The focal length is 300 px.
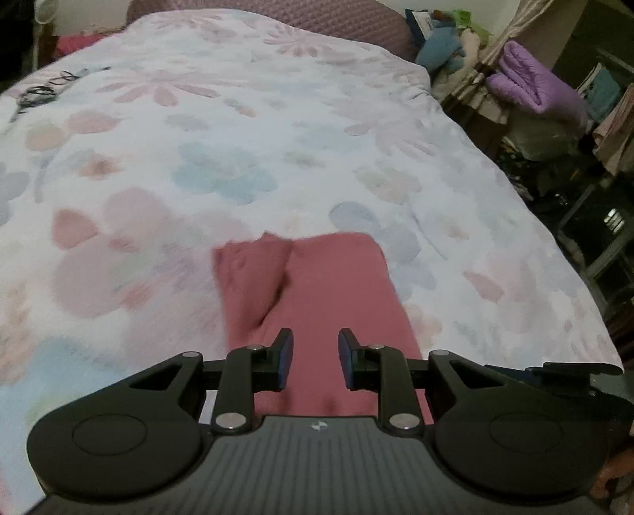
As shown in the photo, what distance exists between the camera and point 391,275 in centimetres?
36.1

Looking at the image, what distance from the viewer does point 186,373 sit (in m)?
0.08

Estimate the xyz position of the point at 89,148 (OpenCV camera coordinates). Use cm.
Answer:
(-32.9, -16.8, 30.7)

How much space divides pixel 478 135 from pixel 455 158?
3.075 ft

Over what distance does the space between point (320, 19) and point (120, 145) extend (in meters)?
1.53

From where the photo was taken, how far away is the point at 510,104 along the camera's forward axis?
126.0 cm

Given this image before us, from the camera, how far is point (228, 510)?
3.4cm

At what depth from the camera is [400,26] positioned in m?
1.35

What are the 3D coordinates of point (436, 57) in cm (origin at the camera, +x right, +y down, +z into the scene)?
(74.7, -129.3, 140.2)

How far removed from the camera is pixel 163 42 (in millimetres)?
803

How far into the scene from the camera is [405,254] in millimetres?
400

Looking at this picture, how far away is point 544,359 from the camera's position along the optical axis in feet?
1.21

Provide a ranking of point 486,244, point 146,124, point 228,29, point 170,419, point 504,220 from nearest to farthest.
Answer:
point 170,419 < point 146,124 < point 486,244 < point 504,220 < point 228,29

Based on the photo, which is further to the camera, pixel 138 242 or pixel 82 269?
pixel 138 242

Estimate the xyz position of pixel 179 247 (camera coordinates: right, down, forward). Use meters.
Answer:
(-0.132, -0.016, 0.260)

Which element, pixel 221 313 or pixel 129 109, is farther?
pixel 129 109

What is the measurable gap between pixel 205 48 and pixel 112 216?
3.364 feet

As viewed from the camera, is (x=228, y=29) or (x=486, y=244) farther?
(x=228, y=29)

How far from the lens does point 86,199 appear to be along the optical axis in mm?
249

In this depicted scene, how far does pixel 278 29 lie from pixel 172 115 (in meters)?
1.13

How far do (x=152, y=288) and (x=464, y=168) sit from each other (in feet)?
2.85

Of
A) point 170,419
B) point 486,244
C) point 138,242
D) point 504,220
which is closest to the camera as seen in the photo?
point 170,419

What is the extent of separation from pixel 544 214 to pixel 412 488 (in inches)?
95.60
